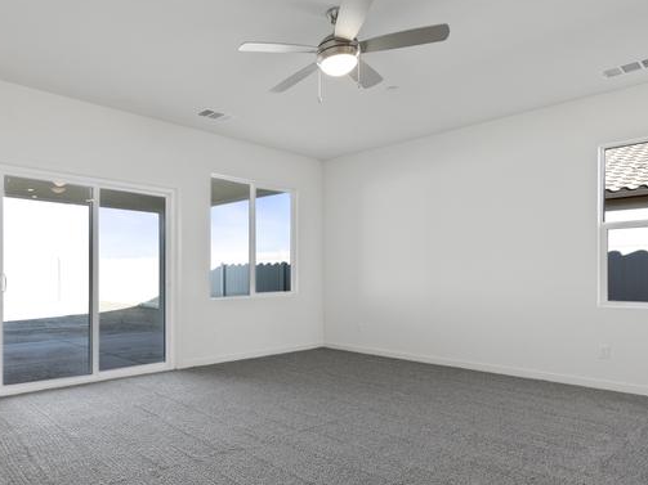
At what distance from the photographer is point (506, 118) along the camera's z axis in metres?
5.91

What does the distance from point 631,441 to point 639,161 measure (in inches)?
111

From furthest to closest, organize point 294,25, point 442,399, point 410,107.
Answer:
point 410,107, point 442,399, point 294,25

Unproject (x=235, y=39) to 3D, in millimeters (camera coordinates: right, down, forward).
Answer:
(-694, -1499, 3744)

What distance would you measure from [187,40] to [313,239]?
409cm

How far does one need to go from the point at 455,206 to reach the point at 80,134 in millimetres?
4311

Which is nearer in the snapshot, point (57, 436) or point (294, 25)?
point (57, 436)

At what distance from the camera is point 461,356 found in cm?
605

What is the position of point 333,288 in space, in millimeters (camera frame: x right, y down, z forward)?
(82, 727, 7405)

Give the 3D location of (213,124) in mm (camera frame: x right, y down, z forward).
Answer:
(-1329, -1357, 5715)

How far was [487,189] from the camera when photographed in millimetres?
5983

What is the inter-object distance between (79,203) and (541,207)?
4.80 metres

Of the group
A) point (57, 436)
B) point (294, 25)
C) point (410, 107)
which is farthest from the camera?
point (410, 107)

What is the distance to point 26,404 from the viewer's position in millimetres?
3730

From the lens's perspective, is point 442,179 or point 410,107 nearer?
point 410,107

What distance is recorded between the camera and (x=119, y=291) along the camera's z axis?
4.95 m

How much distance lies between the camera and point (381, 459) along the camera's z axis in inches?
115

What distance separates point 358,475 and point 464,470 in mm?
621

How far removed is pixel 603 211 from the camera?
5.33 meters

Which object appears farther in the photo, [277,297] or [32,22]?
[277,297]

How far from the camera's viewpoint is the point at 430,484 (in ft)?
8.58

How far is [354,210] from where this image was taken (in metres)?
7.21

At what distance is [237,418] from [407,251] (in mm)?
3682
